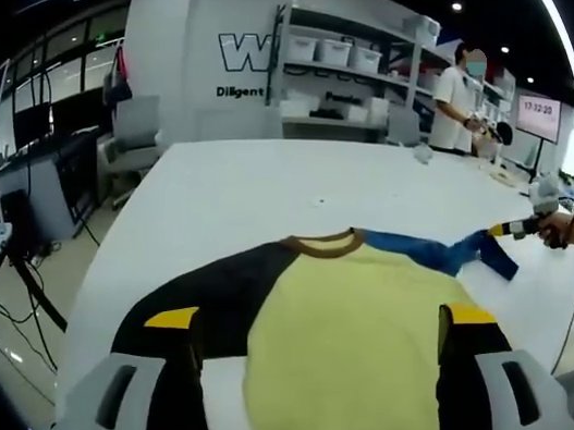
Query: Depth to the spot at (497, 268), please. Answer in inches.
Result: 12.6 in
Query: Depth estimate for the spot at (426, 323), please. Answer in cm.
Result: 24.7 cm
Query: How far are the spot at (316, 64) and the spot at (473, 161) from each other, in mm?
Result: 1563 mm
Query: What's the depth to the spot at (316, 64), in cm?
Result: 176.6 cm
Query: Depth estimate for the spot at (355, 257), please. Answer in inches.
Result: 14.4 in
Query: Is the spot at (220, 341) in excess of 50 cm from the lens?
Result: no
